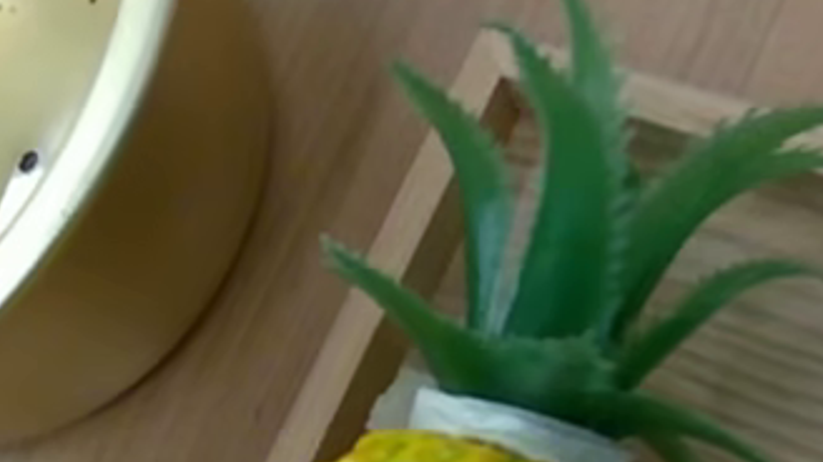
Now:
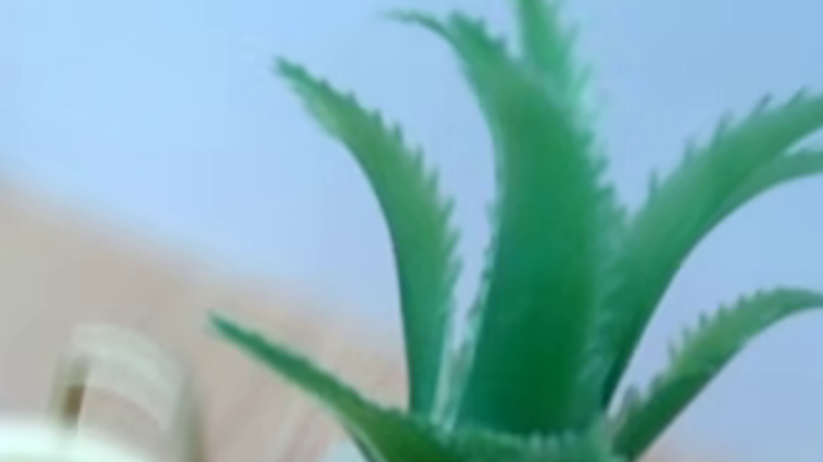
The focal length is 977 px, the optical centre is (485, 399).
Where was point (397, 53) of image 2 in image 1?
out of view
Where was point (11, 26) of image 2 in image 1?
out of view
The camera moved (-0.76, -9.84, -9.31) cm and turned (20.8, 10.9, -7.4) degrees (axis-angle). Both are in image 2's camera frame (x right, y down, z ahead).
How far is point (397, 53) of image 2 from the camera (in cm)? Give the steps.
Same point in image 1: out of view, so can't triangulate
Estimated depth ~ 28.5 cm
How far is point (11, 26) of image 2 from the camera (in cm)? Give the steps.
Same point in image 1: out of view, so can't triangulate
Estimated depth ~ 37.7 cm
